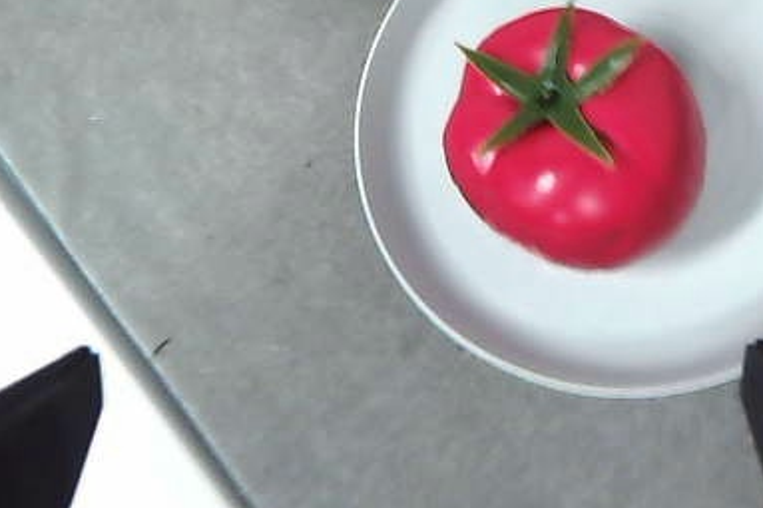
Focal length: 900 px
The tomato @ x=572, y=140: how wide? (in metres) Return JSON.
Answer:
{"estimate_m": 0.079}
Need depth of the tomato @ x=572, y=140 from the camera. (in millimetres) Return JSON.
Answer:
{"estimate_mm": 255}
